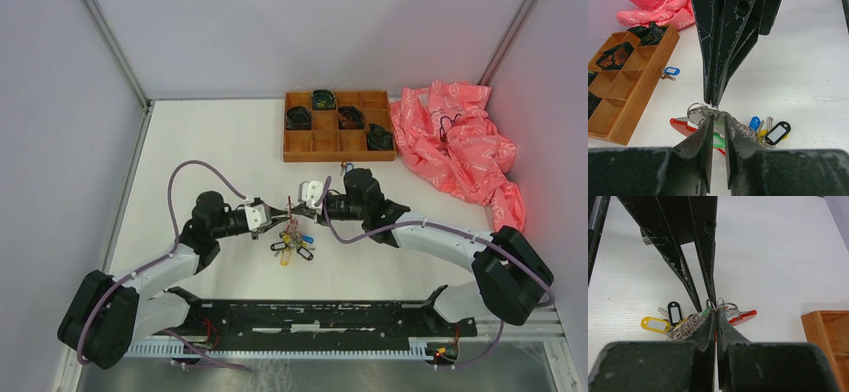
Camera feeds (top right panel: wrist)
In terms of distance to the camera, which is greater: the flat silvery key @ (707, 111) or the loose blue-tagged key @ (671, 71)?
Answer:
the loose blue-tagged key
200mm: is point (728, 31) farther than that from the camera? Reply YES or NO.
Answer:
NO
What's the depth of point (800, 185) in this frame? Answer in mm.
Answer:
29mm
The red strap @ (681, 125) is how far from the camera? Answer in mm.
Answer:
182mm
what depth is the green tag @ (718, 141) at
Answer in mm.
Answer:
181mm
